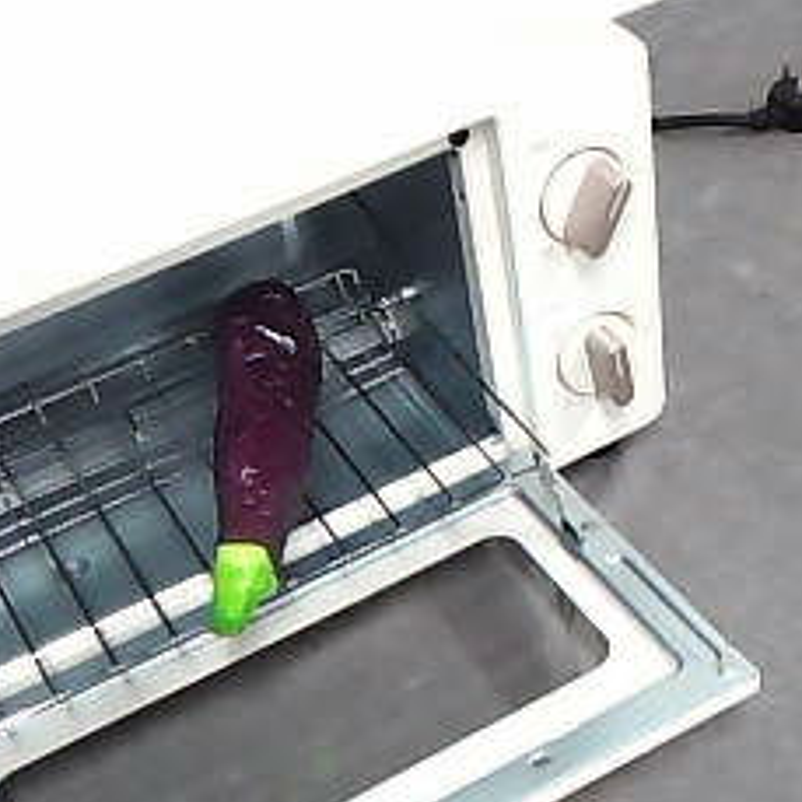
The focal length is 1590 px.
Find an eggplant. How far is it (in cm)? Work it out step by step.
Position in the image: (264, 436)
Endpoints: (217, 456), (311, 457)
Size in the image = sqrt((311 - 217)^2 + (457 - 456)^2) = 94 px
Actual size ≈ 3.6 cm
Depth = focal length * actual size / size in the image = 1590 * 3.6 / 94 = 60.9 cm
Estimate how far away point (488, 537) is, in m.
0.64
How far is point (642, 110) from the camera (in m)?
0.57
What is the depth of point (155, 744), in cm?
64.0
